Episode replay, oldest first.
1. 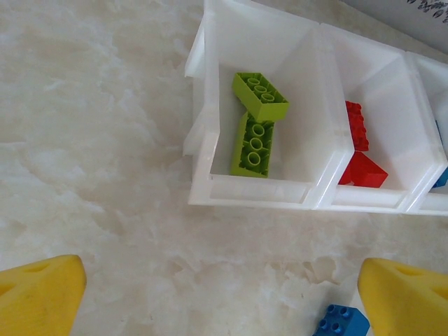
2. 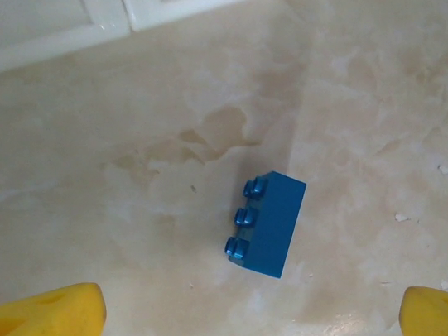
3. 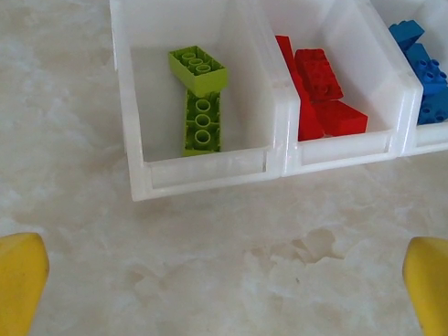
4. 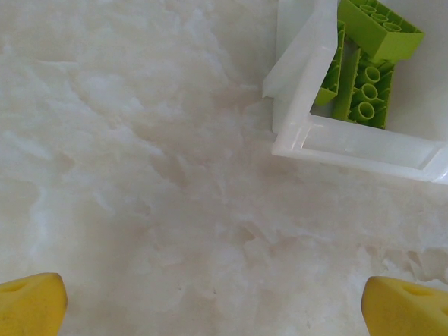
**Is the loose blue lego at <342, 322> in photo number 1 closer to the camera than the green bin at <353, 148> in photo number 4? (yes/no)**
no

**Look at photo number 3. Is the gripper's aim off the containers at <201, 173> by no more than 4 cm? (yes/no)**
no

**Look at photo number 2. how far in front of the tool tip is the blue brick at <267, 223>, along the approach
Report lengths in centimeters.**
about 6.1 cm

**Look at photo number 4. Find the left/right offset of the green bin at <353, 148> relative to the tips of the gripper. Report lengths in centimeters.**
right 8.6 cm

